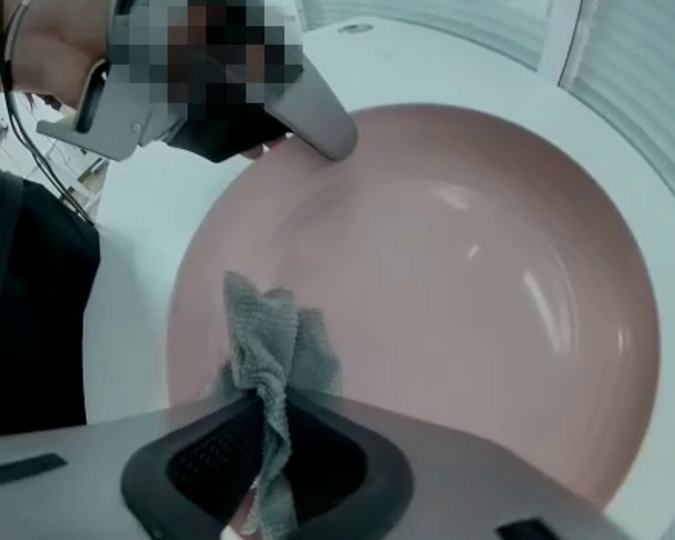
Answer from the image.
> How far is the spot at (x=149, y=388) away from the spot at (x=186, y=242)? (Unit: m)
About 0.114 meters, straight-line.
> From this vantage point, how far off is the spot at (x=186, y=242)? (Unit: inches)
I'd say 6.0 inches.
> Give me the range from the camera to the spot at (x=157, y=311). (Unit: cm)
It's roughly 13.4 centimeters from the lens.
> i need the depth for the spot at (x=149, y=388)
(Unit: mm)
The camera is 118 millimeters from the spot at (x=149, y=388).
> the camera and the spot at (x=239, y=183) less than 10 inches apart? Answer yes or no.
yes
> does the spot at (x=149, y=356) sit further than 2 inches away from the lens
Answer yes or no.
yes
